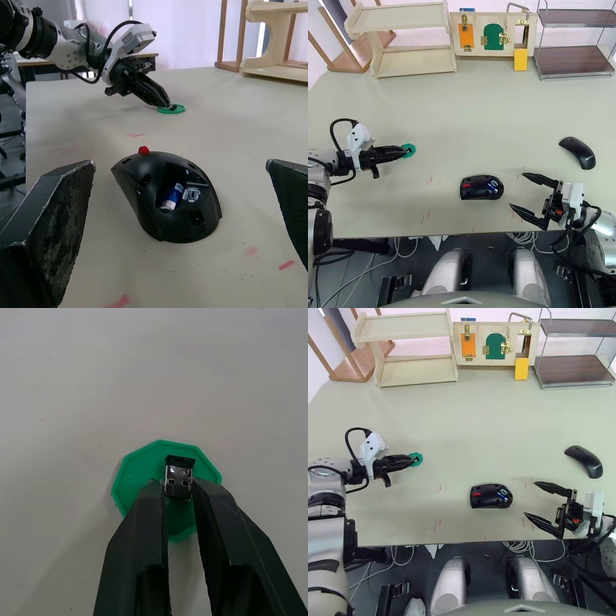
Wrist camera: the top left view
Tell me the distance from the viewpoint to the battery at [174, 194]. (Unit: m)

0.179 m

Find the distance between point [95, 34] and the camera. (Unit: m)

0.434 m

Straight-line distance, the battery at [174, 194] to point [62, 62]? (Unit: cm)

34.8 cm

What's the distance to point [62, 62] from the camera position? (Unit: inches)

16.6 in

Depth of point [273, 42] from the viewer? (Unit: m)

0.733 m

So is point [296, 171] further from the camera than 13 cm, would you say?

no

